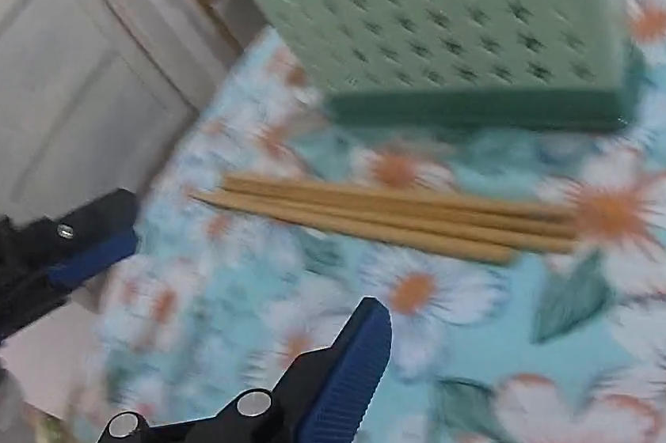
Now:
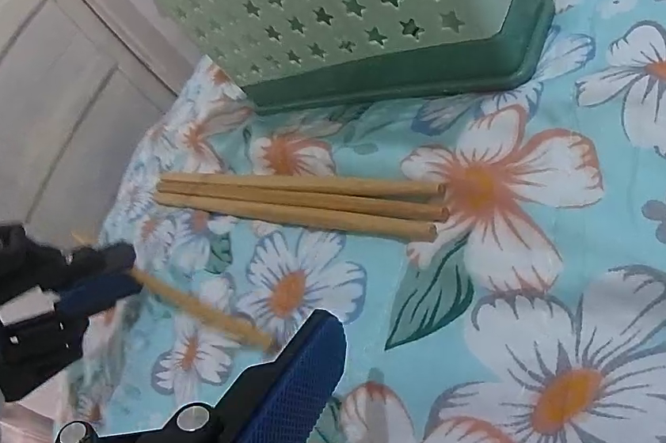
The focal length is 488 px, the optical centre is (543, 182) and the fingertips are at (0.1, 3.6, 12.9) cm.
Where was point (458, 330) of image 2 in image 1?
[603, 326]
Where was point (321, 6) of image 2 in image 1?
[455, 39]
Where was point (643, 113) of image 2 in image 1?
out of view
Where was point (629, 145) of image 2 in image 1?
out of view
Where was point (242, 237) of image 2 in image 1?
[351, 241]
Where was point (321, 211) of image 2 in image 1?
[454, 225]
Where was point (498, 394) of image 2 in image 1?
[641, 375]
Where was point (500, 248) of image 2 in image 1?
[631, 261]
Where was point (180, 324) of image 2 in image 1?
[273, 323]
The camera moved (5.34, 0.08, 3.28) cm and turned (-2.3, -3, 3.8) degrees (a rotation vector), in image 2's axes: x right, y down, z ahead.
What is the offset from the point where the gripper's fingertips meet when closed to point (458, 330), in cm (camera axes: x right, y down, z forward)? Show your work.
Match in image 1: (603, 326)
Lens distortion: small
With the camera's turn undone = (603, 326) rotated by (2.3, 3, -3.8) degrees = (637, 301)
Parallax in x = 637 - 458 = 179 px
Pixels from centre = 637 - 543 = 94 px
Depth = (focal length * move right - pixels from centre * move ahead) / parallax = (488 * 5.34 - 94 * 3.28) / 179 = (2605.92 - 308.32) / 179 = 2297.6 / 179 = 12.8 cm
Right of the camera: about -2.3 cm
Down from the camera: about 4.1 cm
From the fingertips = (right, down, depth) - fingertips = (-2.3, 4.1, 12.8) - (0.1, 3.6, 12.9) = (-2.4, 0.5, -0.1) cm
Between the fingers? maybe
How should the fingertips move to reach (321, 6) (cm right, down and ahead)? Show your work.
Match in image 1: (455, 39)
Lens distortion: too large to triangulate
Depth: about 16.2 cm
Right of the camera: about -8.4 cm
Down from the camera: about -6.6 cm
From the fingertips = (right, down, depth) - fingertips = (-8.4, -6.6, 16.2) - (0.1, 3.6, 12.9) = (-8.5, -10.2, 3.3) cm
Between the fingers? no
